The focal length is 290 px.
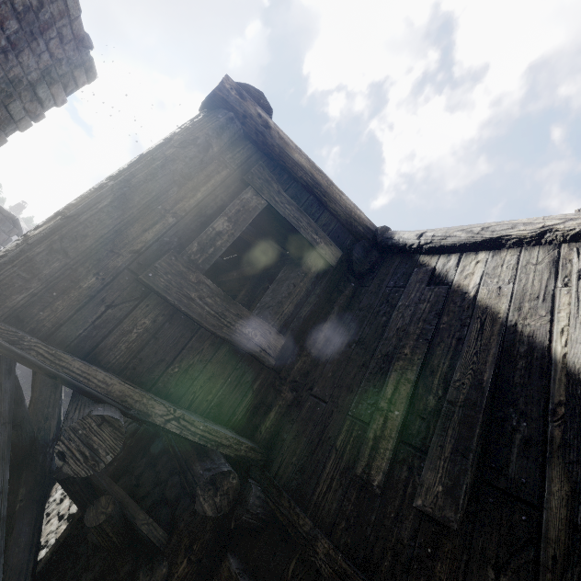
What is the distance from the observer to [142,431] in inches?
158

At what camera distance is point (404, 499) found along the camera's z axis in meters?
1.64

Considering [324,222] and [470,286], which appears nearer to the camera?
[470,286]

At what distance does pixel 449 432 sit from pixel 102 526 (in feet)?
9.14

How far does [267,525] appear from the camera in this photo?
83.0 inches

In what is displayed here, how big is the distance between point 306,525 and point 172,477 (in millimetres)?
1816

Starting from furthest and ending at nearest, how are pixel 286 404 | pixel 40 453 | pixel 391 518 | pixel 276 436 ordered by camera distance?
pixel 40 453 > pixel 286 404 > pixel 276 436 > pixel 391 518

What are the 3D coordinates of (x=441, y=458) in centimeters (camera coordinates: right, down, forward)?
(80, 89, 156)

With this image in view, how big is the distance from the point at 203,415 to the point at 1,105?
10011 millimetres

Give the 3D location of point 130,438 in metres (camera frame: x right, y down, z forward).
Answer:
(-2.40, 2.22, 4.41)

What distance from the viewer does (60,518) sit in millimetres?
4120

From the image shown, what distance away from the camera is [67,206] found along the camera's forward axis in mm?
2017

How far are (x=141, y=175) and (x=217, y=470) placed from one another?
2.20m

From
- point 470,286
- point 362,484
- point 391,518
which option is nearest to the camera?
point 391,518

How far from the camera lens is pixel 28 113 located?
26.7 ft

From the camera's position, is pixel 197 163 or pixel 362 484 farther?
pixel 197 163

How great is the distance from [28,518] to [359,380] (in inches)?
136

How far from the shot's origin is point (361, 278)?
3.54 metres

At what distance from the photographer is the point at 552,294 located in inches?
73.6

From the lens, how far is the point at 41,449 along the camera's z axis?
341cm

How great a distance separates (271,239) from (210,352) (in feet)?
9.79

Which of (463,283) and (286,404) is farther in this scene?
(286,404)

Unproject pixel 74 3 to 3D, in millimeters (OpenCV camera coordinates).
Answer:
(-5337, -7111, 7287)
